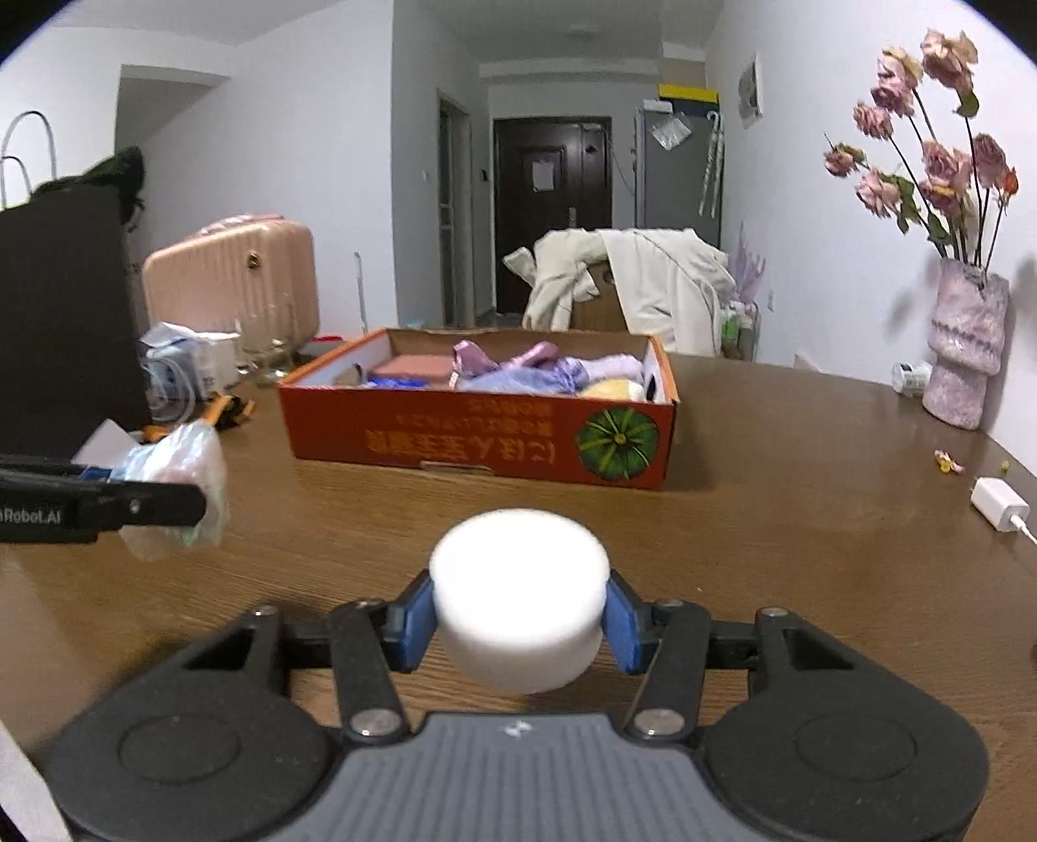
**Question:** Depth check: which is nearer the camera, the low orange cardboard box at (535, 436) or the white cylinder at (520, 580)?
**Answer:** white cylinder

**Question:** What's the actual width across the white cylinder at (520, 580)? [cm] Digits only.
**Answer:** 4.3

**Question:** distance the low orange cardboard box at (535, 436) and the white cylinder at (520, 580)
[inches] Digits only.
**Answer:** 9.4

